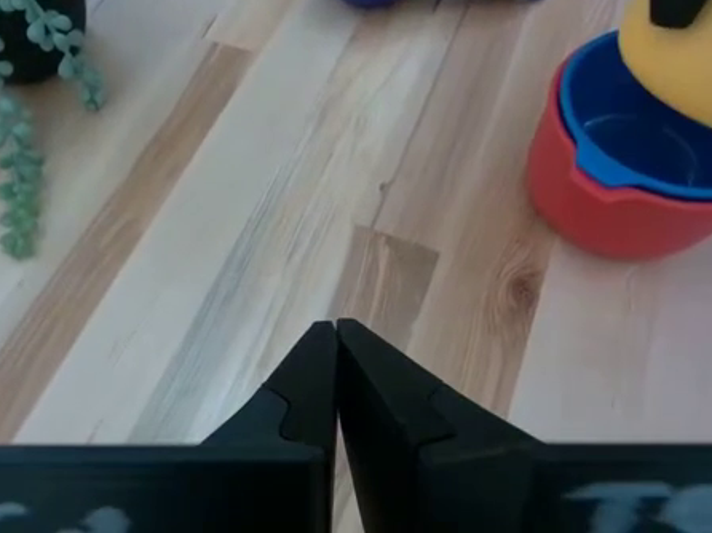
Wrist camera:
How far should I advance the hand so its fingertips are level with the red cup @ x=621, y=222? ~8.5 centimetres
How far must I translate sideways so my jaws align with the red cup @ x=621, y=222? 11.3 centimetres right
